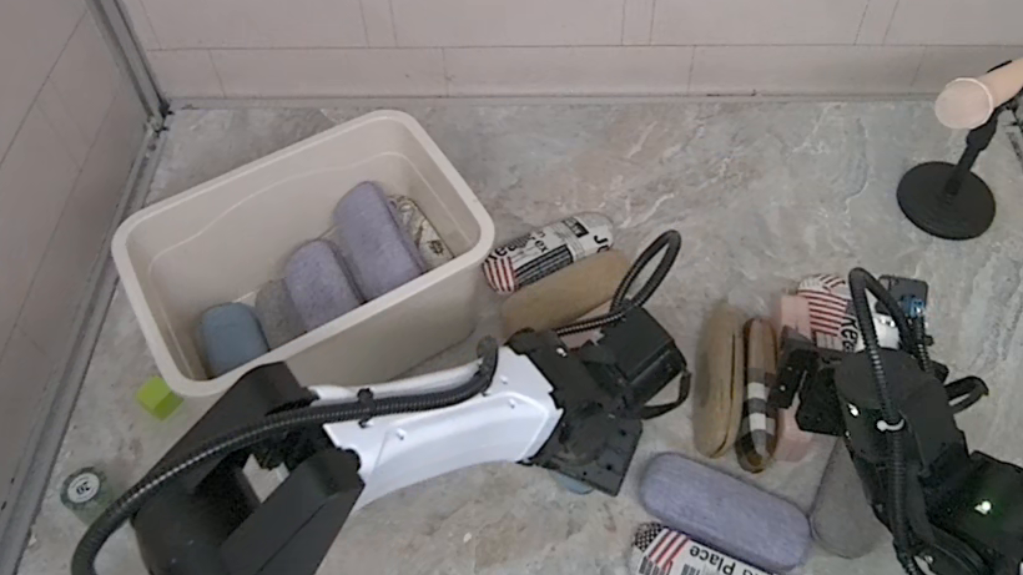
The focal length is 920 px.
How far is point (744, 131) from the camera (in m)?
1.200
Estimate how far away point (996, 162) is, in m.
1.163
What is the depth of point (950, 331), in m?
1.008
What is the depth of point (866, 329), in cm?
59.6
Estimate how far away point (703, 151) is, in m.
1.176
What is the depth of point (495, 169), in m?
1.156
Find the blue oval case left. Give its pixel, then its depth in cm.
(231, 331), 96.1 cm
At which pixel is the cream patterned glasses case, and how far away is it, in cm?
(426, 245), 99.1 cm
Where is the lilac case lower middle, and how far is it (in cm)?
(322, 288), 94.4 cm
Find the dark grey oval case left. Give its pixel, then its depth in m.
(278, 314), 0.975 m
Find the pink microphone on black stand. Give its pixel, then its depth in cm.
(955, 202), 110.2 cm
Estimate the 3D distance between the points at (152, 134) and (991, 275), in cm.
106.9
